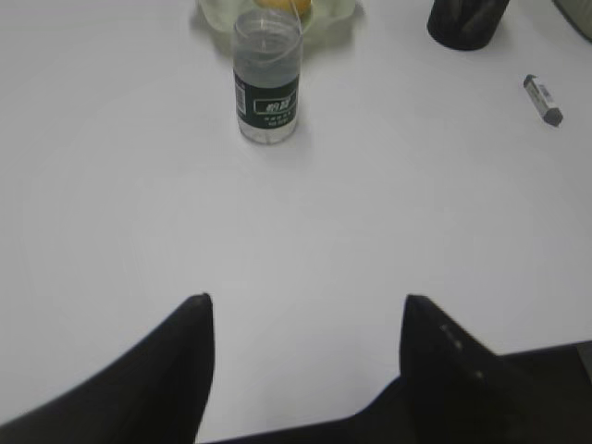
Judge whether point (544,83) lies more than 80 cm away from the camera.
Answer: no
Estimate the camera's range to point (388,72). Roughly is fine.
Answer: about 51 cm
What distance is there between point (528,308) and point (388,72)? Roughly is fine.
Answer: about 28 cm
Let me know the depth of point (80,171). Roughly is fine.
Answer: about 42 cm
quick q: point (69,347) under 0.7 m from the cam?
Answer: yes
